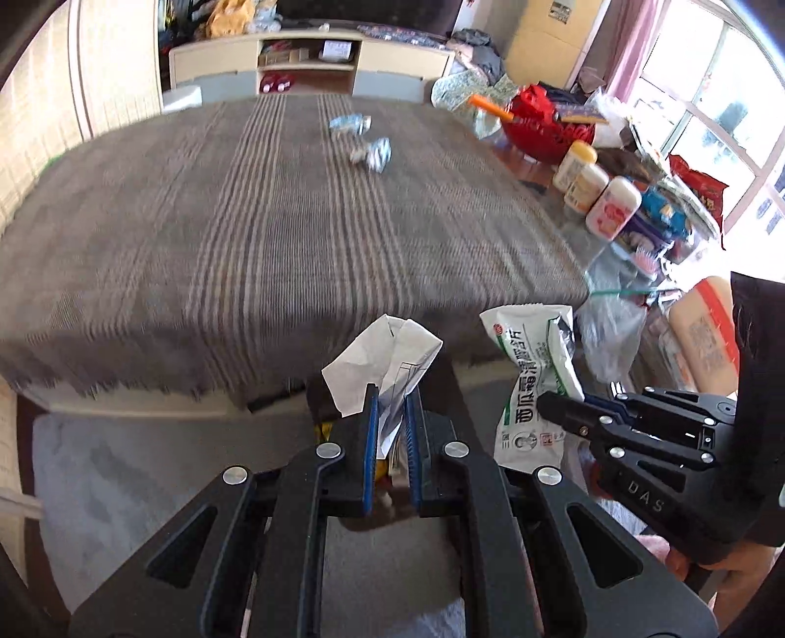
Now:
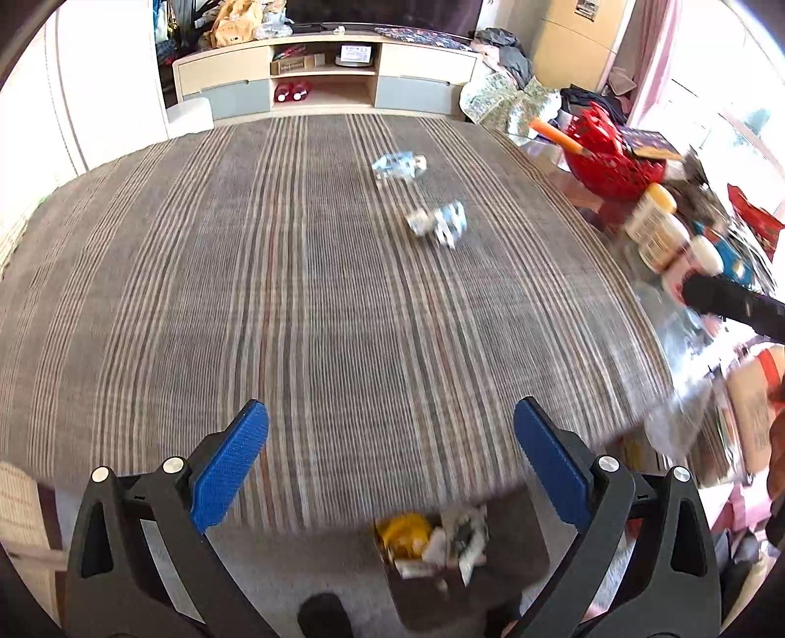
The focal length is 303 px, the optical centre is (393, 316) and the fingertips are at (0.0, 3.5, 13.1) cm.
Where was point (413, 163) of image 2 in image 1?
[361, 122]
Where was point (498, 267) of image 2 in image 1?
[415, 184]
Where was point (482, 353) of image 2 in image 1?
[391, 226]
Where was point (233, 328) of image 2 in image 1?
[218, 209]
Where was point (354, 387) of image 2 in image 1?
[295, 236]
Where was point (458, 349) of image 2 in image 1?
[373, 223]
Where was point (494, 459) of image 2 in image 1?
[394, 285]
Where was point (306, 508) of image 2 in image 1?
[247, 304]
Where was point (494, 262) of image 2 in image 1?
[412, 181]
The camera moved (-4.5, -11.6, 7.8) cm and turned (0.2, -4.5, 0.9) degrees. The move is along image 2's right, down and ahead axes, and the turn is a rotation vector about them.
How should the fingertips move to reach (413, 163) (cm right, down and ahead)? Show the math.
In image 1: (361, 122)
Lens distortion: too large to triangulate
Depth: about 28.5 cm
Right of the camera: about 2.1 cm
Down from the camera: about -15.8 cm
From the fingertips = (right, down, depth) - fingertips = (2.1, -15.8, 28.5) - (0.0, 3.5, 13.1) = (2.1, -19.3, 15.4) cm
If I closed now, would that point be between the fingertips? no
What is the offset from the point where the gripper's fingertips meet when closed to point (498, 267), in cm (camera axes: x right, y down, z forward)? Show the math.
In image 1: (415, 184)
Lens distortion: too large to triangulate
Depth: about 26.4 cm
Right of the camera: about 9.6 cm
Down from the camera: about -4.5 cm
From the fingertips = (right, down, depth) - fingertips = (9.6, -4.5, 26.4) - (0.0, 3.5, 13.1) = (9.6, -8.0, 13.3) cm
If I closed now, would that point be between the fingertips? no
